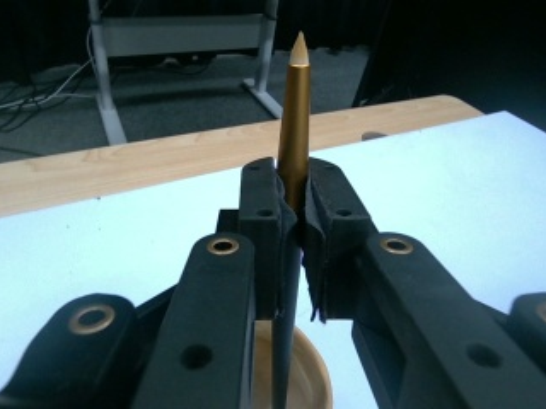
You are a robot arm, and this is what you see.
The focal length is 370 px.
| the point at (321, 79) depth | 2.3 m |
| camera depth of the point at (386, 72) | 1.4 m |
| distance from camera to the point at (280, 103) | 1.9 m |
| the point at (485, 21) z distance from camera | 1.1 m |
